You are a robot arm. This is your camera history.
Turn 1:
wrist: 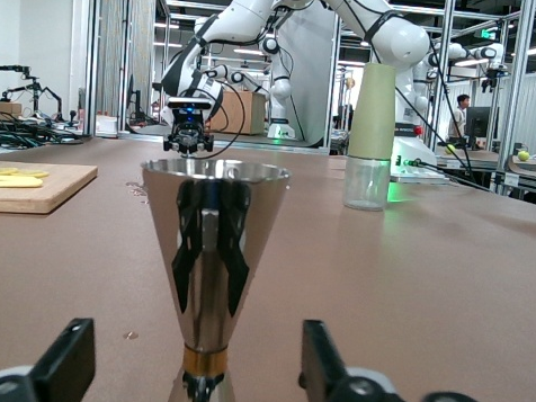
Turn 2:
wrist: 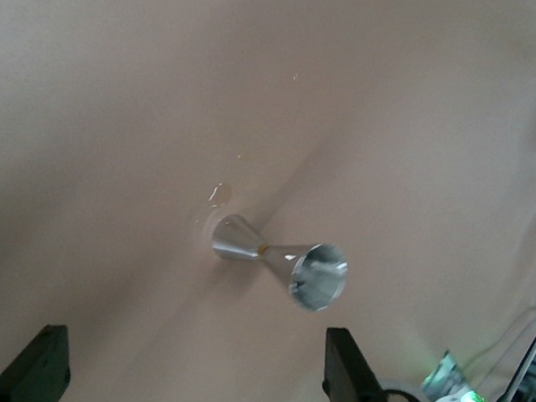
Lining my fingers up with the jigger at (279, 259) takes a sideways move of 2in to the right.
